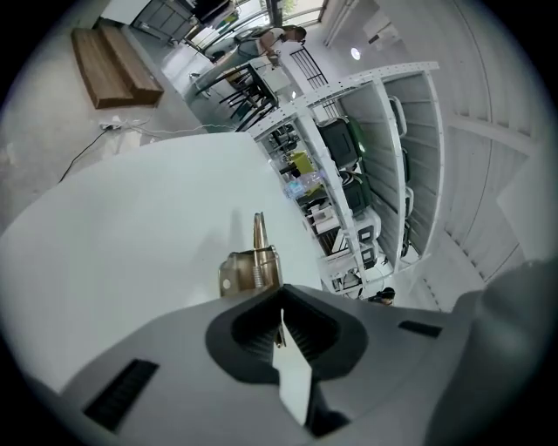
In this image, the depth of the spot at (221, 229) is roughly 169 mm.
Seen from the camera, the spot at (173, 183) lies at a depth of 125 mm.
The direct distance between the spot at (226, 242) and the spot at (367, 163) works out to 1371 mm.
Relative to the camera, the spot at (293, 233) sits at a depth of 451 mm.
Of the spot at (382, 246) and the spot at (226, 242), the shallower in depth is the spot at (226, 242).
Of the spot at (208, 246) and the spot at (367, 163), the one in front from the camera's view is the spot at (208, 246).
